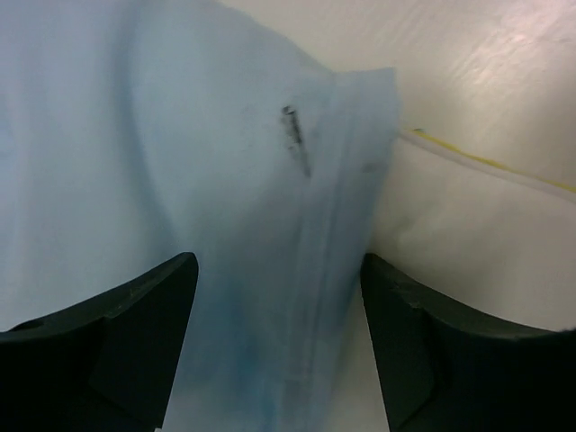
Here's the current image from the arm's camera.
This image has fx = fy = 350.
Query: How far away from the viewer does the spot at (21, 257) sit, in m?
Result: ~0.172 m
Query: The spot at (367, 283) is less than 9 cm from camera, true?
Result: no
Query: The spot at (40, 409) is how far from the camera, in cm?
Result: ~6.3 cm
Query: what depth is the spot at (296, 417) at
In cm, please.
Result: ~15.8 cm
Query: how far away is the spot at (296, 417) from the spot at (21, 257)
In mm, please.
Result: ~154 mm
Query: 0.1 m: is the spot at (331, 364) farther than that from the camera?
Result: yes
